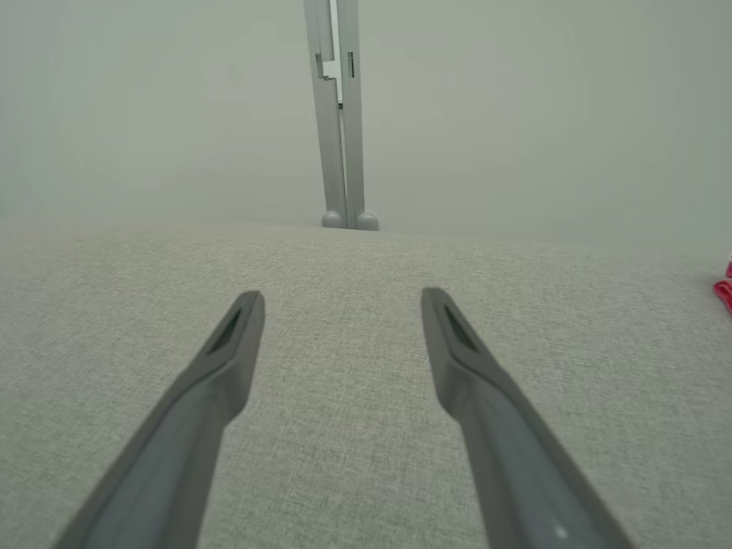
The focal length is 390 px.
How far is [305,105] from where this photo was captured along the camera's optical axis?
2.107ft

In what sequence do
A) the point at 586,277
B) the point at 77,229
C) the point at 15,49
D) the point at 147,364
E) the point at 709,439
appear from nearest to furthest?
1. the point at 709,439
2. the point at 147,364
3. the point at 586,277
4. the point at 77,229
5. the point at 15,49

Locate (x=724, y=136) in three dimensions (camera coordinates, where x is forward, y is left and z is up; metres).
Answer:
(0.556, -0.484, 0.188)

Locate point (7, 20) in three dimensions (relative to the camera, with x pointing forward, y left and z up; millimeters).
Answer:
(640, 667, 477)

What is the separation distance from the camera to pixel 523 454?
6.7 centimetres

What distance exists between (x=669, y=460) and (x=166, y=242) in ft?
1.33

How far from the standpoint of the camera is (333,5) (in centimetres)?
55.9

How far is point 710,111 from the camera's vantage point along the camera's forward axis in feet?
1.78

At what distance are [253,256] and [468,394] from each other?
29.1cm

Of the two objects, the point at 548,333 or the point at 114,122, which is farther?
the point at 114,122

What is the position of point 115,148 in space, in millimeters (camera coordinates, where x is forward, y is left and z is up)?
(751, 511, 257)

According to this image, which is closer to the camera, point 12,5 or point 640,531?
point 640,531

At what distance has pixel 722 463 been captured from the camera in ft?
0.59

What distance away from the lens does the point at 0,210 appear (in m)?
0.90

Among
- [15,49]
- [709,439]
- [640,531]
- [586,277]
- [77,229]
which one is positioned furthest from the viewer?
[15,49]

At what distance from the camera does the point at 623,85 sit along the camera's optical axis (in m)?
0.55

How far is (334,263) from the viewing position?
330 millimetres

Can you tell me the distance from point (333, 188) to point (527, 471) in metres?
0.68

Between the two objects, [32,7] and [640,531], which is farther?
[32,7]

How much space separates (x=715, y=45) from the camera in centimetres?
50.4

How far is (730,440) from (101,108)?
0.94 metres

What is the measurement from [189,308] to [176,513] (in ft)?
0.80

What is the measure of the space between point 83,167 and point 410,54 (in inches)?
28.19
